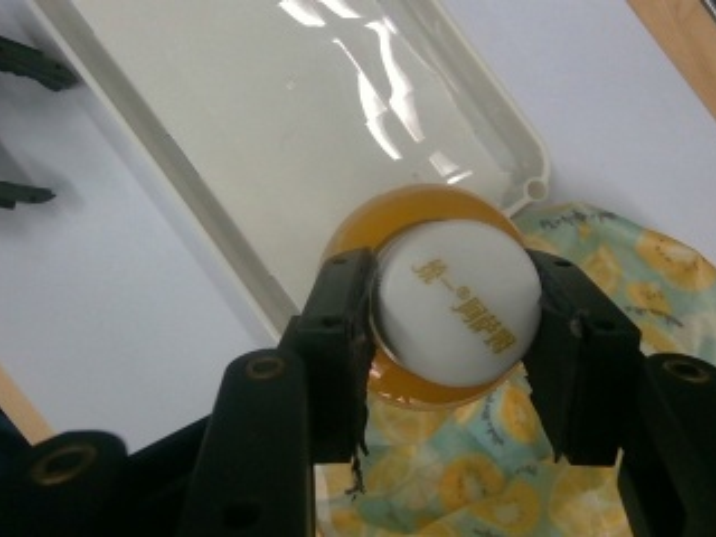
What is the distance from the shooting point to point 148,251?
0.325 m

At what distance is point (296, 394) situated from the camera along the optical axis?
0.066 meters

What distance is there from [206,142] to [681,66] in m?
0.362

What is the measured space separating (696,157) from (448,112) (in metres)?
0.193

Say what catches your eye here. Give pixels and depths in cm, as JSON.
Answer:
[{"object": "bag", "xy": [641, 280], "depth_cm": 27.9}]

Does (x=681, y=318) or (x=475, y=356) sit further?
(x=681, y=318)

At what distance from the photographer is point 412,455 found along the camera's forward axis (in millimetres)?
313

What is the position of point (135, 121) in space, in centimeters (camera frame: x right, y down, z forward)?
(-13.9, -9.2, 31.7)

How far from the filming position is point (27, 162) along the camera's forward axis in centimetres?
32.6

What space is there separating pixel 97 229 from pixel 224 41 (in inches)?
5.87

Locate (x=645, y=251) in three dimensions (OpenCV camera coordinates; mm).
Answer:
(163, -10, 262)

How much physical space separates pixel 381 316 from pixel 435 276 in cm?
1.3

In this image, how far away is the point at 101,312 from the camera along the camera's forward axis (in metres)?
0.322

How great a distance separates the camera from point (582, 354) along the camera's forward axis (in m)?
0.074

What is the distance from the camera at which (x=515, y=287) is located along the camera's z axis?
0.092 meters

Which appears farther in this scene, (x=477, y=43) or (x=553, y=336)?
(x=477, y=43)

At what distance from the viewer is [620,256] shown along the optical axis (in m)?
0.282

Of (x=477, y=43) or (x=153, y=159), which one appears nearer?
(x=153, y=159)
